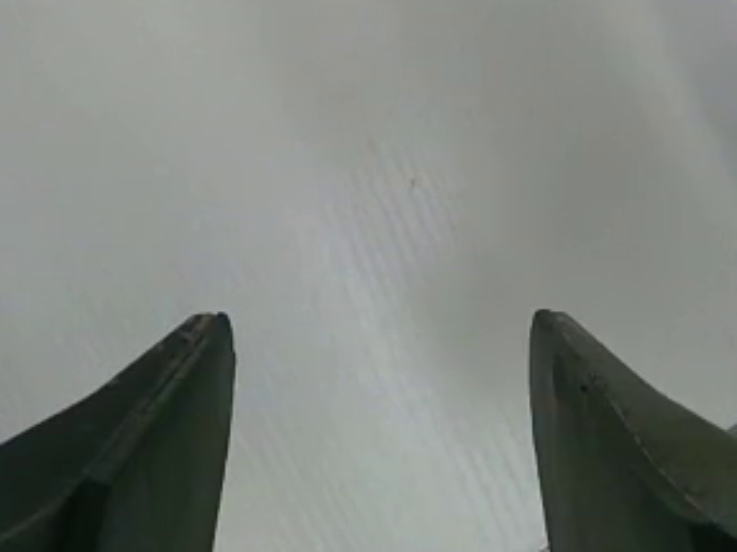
Taking depth into account, what's the distance between the spot at pixel (x=515, y=65) and the spot at pixel (x=70, y=341)?
17.4cm.
From this vantage point, how far off is the spot at pixel (x=193, y=49)?
31.3cm.
Estimate depth: the spot at pixel (x=310, y=417).
31.4cm.
For this image, determine the depth of the spot at pixel (x=70, y=341).
29.6cm.
Under 18cm from the camera, the spot at pixel (x=336, y=134)?
No.
At what distance from the camera does the spot at pixel (x=661, y=113) appear?
36.0cm.
Give me the range from the camera to the spot at pixel (x=515, y=65).
34.5cm.
